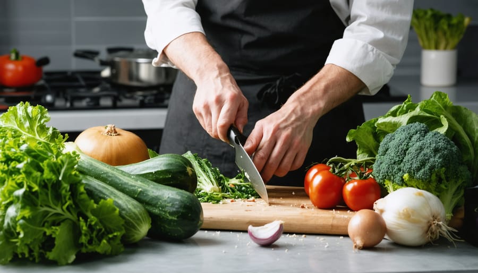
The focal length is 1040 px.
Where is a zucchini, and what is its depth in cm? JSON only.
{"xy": [152, 196], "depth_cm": 155.0}
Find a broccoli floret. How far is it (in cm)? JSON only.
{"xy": [422, 164], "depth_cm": 161.5}
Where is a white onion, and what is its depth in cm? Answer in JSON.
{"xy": [414, 217], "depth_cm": 152.8}
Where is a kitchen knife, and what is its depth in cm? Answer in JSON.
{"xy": [246, 162], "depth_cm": 170.7}
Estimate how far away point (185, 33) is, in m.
1.918
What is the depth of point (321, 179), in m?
1.687
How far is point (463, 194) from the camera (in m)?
1.655
